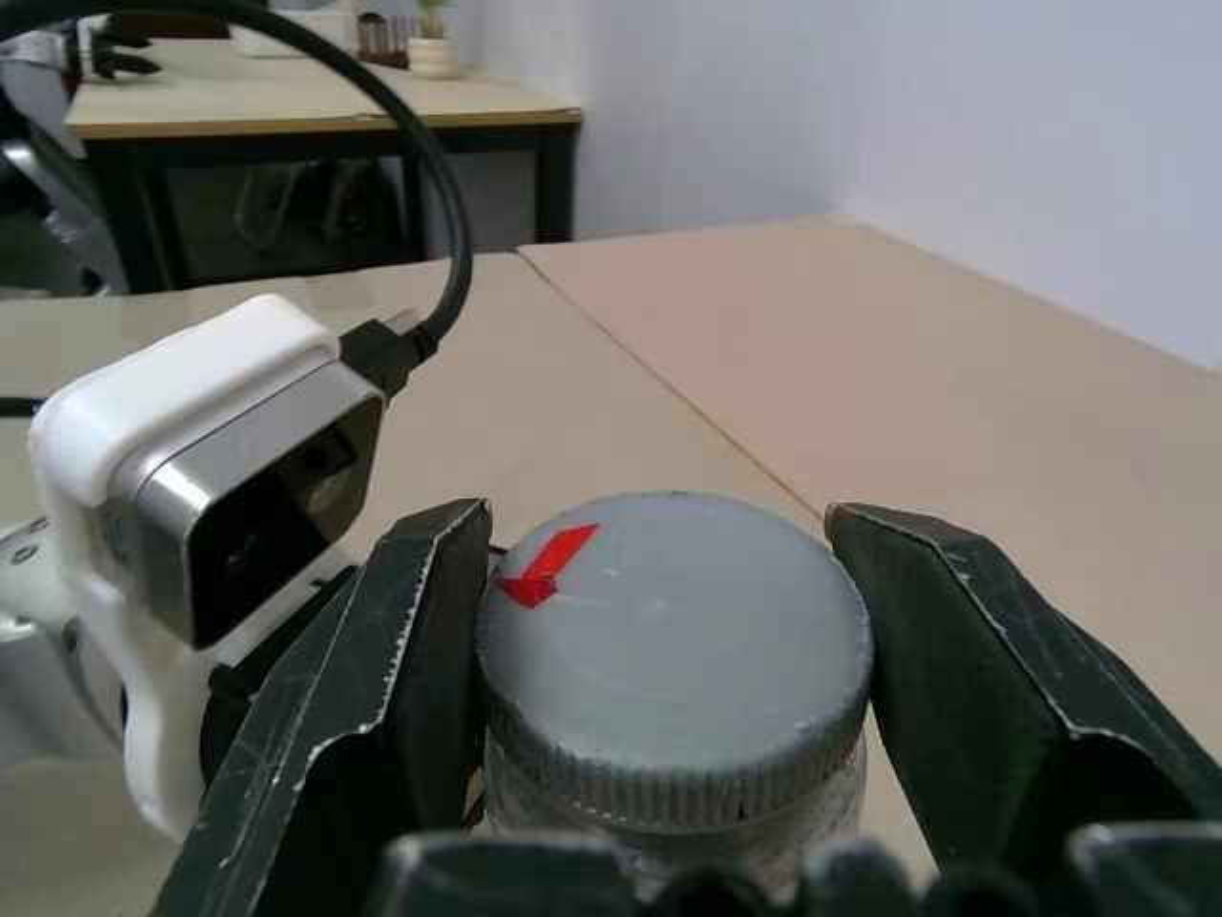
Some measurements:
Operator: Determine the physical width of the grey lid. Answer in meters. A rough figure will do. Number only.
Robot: 0.04
